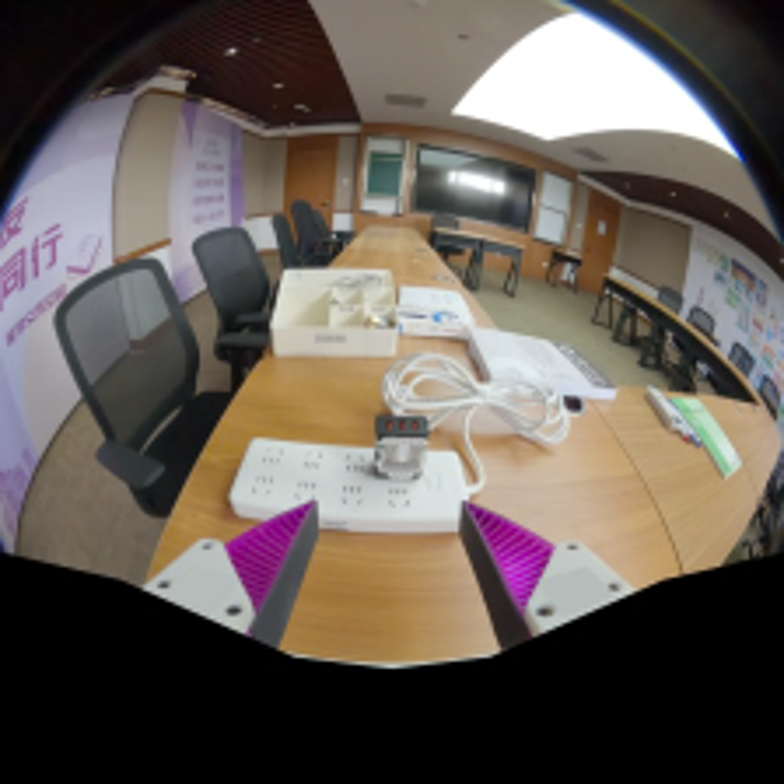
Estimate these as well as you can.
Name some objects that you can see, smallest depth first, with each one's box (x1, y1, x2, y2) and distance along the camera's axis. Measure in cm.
white power strip: [228, 438, 469, 532]; 26.1 cm
coiled white cable: [382, 354, 570, 494]; 42.2 cm
white book: [469, 329, 616, 399]; 52.2 cm
white storage box: [273, 270, 399, 357]; 56.2 cm
white book: [396, 287, 476, 340]; 64.8 cm
black office chair: [192, 228, 270, 392]; 109.5 cm
black office chair: [273, 214, 304, 270]; 159.8 cm
black office chair: [312, 206, 354, 256]; 214.0 cm
black office chair: [290, 200, 336, 266]; 219.8 cm
black office chair: [430, 214, 466, 276]; 399.7 cm
wooden door: [284, 136, 336, 228]; 428.4 cm
black television screen: [413, 147, 536, 231]; 440.0 cm
wooden door: [578, 189, 620, 294]; 458.9 cm

